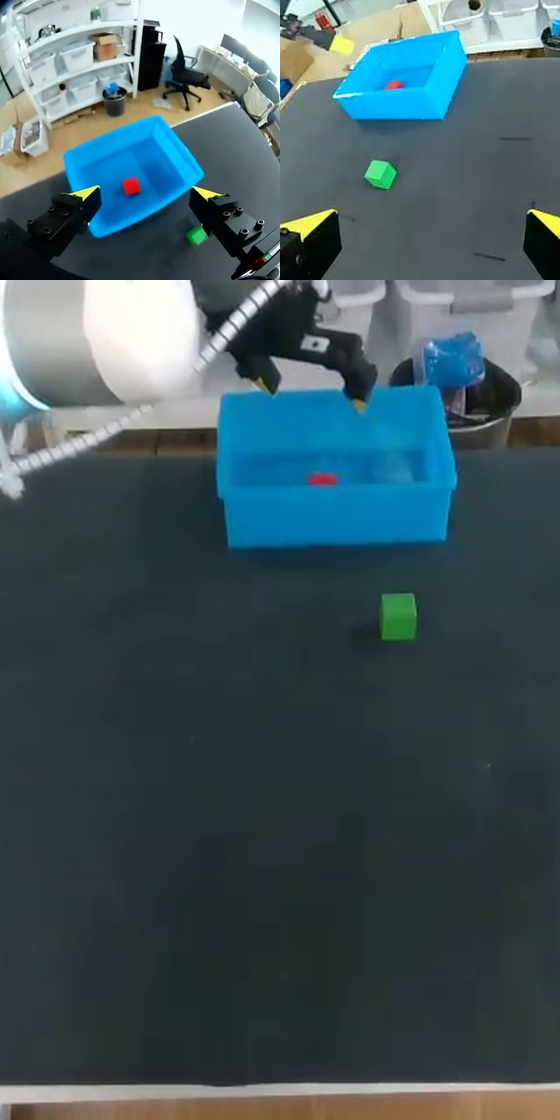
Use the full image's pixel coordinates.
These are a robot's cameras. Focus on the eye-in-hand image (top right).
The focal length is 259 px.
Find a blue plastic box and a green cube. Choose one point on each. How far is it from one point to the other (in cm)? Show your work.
Blue plastic box: at (410, 99), depth ≈ 40.2 cm
Green cube: at (381, 173), depth ≈ 35.3 cm
Gap in the image plane ≈ 11.5 cm
Depth gap = 40.2 - 35.3 = 4.9 cm
Distance = sqrt(gap in the image plane^2 + depth gap^2) = sqrt(11.5^2 + 4.9^2) = 12.5 cm
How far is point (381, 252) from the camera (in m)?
0.296
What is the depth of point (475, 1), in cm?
134.5
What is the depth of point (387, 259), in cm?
28.5
